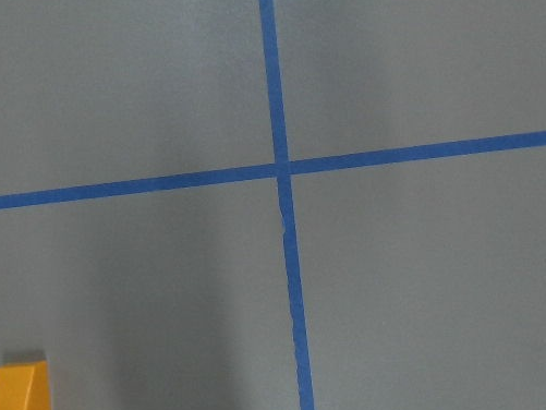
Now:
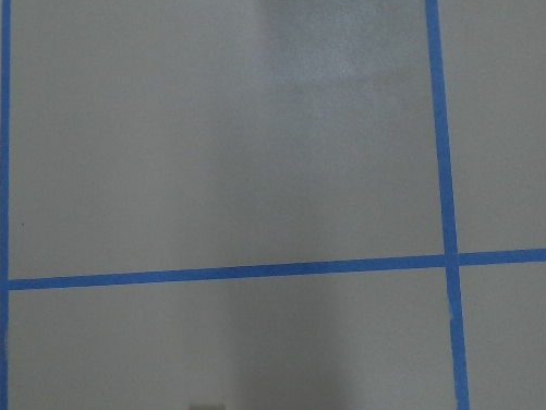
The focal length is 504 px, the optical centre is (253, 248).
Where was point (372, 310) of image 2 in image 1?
[201, 229]
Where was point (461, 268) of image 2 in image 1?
[293, 178]
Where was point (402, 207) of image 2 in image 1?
[229, 113]
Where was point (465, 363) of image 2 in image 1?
[301, 280]
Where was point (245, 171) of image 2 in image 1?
[53, 79]
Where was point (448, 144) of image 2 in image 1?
[275, 40]
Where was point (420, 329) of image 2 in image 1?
[252, 247]
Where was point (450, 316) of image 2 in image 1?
[283, 231]
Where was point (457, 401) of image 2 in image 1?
[293, 321]
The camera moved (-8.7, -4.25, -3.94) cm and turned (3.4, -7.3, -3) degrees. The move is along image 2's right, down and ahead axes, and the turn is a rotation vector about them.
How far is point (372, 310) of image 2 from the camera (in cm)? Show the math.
In image 1: (201, 229)
Lens distortion: small
Without the rotation = (201, 229) rotated by (-3.4, 7.3, 3) degrees = (266, 258)
Parallax in x = 266 − 372 = -106 px
Pixels from centre = 266 − 253 = 13 px
Depth = (focal length × move right − pixels from centre × move ahead) ÷ parallax = (504 × (-8.7) − 13 × (-3.94)) ÷ (-106) = (-4384.8 − (-51.22)) ÷ (-106) = -4333.58 ÷ (-106) = 40.9 cm
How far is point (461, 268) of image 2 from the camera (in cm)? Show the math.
In image 1: (293, 178)
Lens distortion: small
Without the rotation = (293, 178) rotated by (-3.4, 7.3, 3) degrees = (361, 211)
Parallax in x = 361 − 461 = -100 px
Pixels from centre = 361 − 253 = 108 px
Depth = (focal length × move right − pixels from centre × move ahead) ÷ parallax = (504 × (-8.7) − 108 × (-3.94)) ÷ (-100) = (-4384.8 − (-425.52)) ÷ (-100) = -3959.28 ÷ (-100) = 39.6 cm
